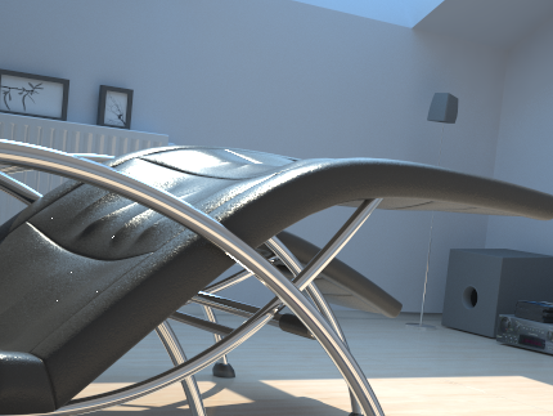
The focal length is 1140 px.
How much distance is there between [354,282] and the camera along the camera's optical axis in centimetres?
316

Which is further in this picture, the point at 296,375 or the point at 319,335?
the point at 296,375

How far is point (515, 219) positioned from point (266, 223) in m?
4.49

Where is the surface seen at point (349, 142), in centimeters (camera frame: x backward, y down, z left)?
(-575, -33, -37)

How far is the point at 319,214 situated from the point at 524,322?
116 centimetres

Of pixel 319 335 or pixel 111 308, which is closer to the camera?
pixel 111 308

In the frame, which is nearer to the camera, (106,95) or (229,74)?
(106,95)

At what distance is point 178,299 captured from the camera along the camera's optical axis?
5.73 feet

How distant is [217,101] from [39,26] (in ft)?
2.85

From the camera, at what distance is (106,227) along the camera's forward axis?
2080mm

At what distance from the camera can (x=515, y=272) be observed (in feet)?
18.2

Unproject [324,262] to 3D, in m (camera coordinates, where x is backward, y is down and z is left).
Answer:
(-1.91, 0.09, -0.08)

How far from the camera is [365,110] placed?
5790 mm

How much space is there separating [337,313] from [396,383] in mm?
1842

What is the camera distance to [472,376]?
4.26 meters

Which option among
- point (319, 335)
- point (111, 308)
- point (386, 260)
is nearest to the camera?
point (111, 308)

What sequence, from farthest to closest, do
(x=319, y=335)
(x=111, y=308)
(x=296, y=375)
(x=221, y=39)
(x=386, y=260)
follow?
(x=386, y=260), (x=221, y=39), (x=296, y=375), (x=319, y=335), (x=111, y=308)

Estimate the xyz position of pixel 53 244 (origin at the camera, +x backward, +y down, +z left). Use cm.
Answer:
(-216, 7, 41)

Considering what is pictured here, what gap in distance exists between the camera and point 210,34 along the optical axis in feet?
17.4

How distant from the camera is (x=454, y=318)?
576 cm

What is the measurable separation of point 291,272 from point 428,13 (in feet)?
10.1

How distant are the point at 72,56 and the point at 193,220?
3.41 m

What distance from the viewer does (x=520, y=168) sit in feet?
20.0
